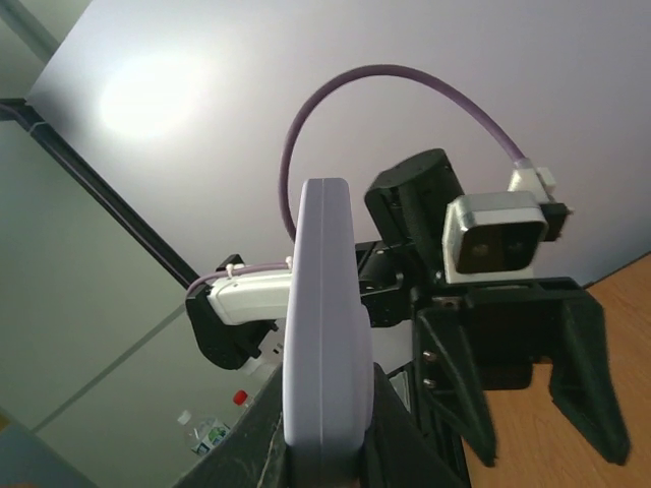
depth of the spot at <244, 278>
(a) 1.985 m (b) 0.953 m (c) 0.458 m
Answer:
c
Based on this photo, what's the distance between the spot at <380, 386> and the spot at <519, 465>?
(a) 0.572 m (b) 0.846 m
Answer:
a
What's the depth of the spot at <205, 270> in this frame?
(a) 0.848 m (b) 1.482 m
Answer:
a
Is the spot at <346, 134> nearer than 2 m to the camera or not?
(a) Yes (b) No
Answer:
a
